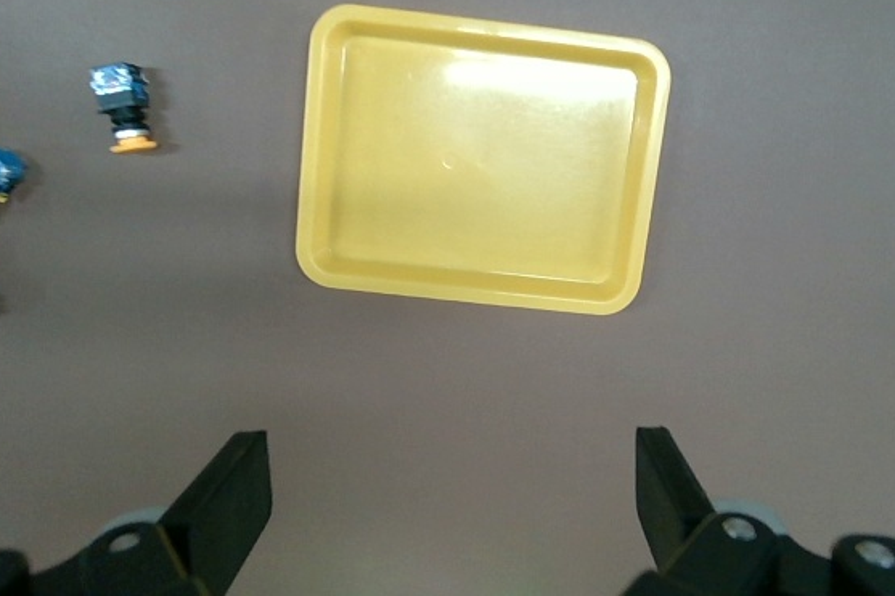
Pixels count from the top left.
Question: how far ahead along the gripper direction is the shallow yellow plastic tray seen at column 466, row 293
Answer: 43.6 cm.

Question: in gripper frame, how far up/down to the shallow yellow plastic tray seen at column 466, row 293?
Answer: Down 6.9 cm.

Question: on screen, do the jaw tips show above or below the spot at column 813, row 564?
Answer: Above.

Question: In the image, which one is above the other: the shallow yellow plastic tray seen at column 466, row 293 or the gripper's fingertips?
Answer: The shallow yellow plastic tray seen at column 466, row 293.

